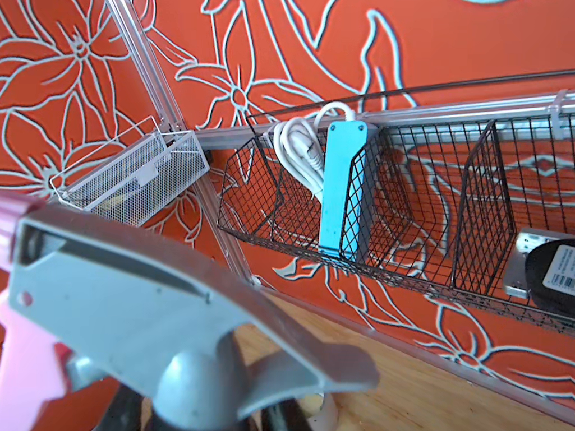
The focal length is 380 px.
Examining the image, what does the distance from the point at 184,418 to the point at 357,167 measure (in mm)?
392

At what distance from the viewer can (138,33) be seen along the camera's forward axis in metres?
0.714

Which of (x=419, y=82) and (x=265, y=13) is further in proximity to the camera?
(x=265, y=13)

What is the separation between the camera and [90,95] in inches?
26.69

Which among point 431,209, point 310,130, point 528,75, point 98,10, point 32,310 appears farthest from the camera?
point 98,10

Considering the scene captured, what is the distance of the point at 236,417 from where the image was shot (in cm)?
7.9

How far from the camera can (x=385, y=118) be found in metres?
0.481

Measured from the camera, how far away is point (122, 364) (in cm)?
7.6

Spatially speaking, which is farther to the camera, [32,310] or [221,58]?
[221,58]

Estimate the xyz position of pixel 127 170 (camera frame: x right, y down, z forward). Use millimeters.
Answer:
(-329, -87, 720)

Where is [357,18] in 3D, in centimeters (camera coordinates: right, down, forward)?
(7.8, -21.7, 45.2)

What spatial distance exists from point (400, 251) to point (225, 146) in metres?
0.344

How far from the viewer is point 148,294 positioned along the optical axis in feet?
0.236

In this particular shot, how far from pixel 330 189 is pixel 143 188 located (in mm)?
340

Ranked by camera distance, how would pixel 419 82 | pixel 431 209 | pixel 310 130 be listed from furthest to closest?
pixel 431 209 → pixel 310 130 → pixel 419 82

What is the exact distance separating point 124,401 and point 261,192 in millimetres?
694

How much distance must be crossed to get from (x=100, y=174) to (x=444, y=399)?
0.671 metres

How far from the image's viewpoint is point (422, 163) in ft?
1.703

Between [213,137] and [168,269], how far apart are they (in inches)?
26.59

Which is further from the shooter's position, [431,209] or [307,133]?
[431,209]

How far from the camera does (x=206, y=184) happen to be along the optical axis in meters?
0.875

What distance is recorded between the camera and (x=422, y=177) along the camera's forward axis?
1.748 feet

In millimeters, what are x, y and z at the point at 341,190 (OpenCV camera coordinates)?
(58, -30, 467)
